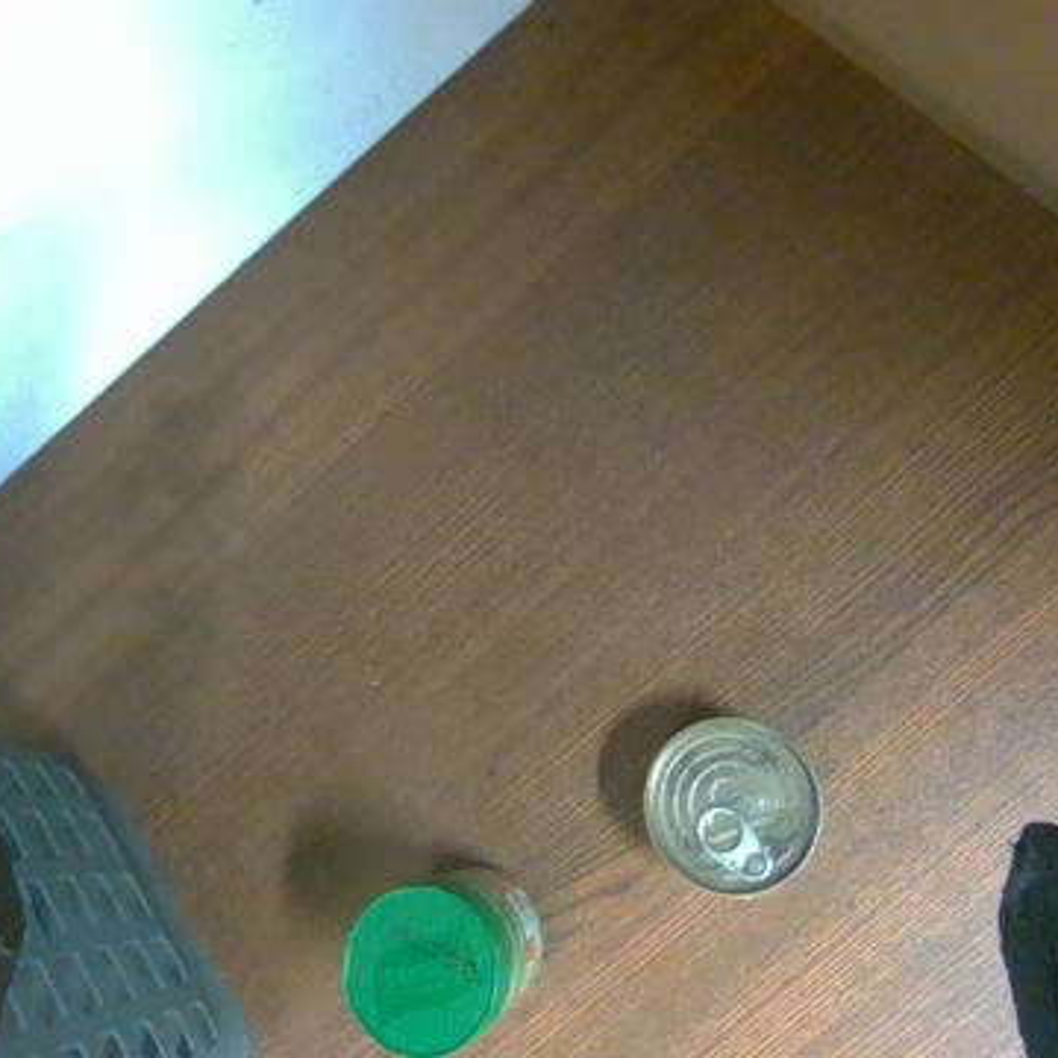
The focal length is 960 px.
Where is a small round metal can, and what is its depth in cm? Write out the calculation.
Pixel: (733, 792)
Edges: (667, 742), (796, 871)
Size in pixels = sqrt((796 - 667)**2 + (871 - 742)**2) = 182 px
Physical size ~ 7.5 cm
Distance = focal length * physical size / size in pixels = 960 * 7.5 / 182 = 39.6 cm
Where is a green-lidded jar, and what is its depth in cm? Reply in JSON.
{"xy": [445, 956], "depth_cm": 37.8}
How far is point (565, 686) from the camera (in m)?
0.477
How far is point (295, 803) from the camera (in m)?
0.497
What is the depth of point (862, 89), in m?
0.518
